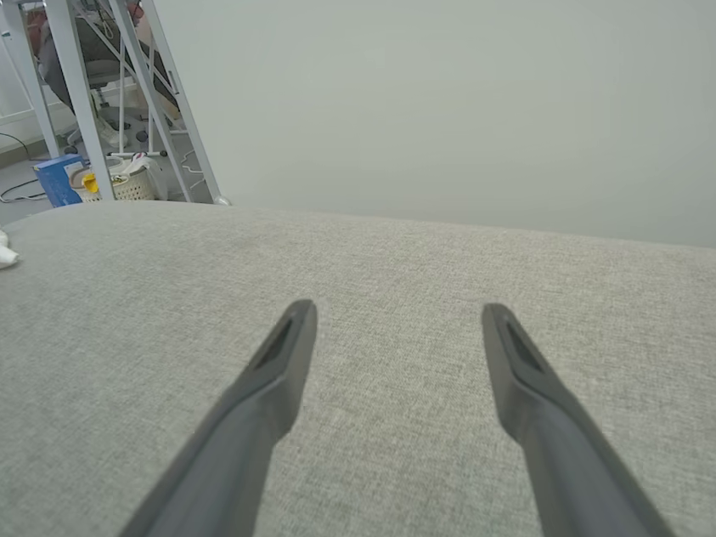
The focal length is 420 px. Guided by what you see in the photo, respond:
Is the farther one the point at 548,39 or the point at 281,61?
the point at 281,61

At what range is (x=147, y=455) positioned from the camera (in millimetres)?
146

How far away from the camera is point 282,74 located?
532 millimetres

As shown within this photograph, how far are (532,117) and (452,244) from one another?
236 mm

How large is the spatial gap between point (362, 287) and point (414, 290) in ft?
0.091

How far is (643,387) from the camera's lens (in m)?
0.137

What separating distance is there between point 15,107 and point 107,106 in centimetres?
69.0

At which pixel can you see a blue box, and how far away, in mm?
(54, 179), 1387 mm

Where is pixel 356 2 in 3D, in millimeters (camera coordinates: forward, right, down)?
(437, -2, -277)

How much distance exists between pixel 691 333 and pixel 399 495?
0.440 ft

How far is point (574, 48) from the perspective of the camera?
1.174 feet

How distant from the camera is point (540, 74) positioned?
0.382 meters

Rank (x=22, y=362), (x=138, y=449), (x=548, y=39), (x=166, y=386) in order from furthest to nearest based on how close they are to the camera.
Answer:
(x=548, y=39), (x=22, y=362), (x=166, y=386), (x=138, y=449)

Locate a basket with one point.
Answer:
(126,184)

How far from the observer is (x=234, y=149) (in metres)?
0.645

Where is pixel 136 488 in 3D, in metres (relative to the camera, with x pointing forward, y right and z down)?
(0.137, -0.072, 0.071)

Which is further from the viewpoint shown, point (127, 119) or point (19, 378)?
point (127, 119)

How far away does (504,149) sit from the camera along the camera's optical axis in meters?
0.435

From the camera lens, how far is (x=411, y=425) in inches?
5.44
